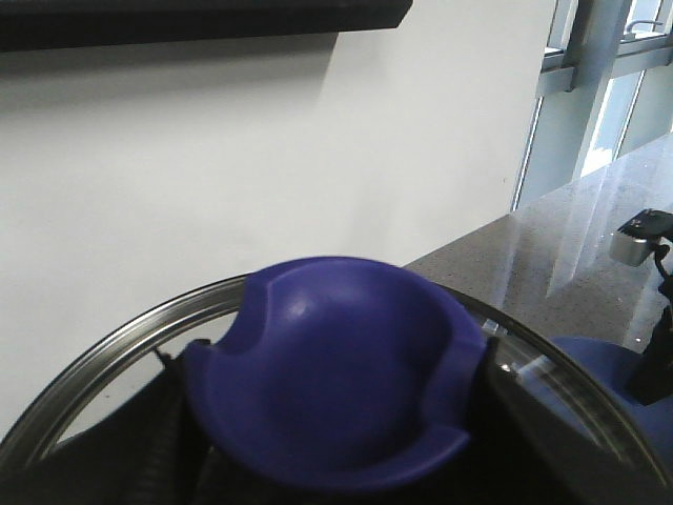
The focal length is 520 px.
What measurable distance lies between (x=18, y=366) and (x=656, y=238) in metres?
0.467

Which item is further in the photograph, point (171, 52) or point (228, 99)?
point (228, 99)

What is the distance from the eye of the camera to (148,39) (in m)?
0.277

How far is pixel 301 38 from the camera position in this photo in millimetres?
419

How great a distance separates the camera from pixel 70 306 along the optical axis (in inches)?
14.44

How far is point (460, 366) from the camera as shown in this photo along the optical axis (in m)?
0.104

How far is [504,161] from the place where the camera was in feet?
2.449

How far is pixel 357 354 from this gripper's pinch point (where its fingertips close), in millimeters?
8

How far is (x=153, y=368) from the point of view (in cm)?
9.4

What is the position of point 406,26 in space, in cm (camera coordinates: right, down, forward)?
(6.6, -19.5, 49.6)

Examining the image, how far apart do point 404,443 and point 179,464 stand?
0.041 m

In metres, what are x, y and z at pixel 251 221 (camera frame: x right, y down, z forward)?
(-0.075, -0.009, 0.455)

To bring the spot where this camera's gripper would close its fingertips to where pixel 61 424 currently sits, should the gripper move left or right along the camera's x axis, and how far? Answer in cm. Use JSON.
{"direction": "left", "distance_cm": 4.0}

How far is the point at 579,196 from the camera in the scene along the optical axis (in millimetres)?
899

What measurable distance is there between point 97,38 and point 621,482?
0.278 m

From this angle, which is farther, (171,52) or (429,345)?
(171,52)

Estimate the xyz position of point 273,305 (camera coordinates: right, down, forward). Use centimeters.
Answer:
(-1.4, 1.7, 11.9)

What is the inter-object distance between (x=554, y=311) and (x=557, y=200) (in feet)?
1.102

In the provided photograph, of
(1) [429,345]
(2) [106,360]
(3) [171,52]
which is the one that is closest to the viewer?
(1) [429,345]

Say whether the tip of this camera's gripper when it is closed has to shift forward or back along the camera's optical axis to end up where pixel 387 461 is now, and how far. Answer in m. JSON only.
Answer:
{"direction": "back", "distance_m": 0.026}

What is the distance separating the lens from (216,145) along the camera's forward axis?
39.9 centimetres

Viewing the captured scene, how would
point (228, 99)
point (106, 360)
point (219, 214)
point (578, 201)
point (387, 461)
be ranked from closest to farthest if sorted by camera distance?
1. point (387, 461)
2. point (106, 360)
3. point (228, 99)
4. point (219, 214)
5. point (578, 201)

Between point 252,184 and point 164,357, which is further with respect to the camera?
point 252,184

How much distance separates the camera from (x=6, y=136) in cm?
30.0

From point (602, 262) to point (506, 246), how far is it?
4.92 inches

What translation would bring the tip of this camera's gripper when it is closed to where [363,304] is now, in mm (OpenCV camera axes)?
(7, -16, 8)
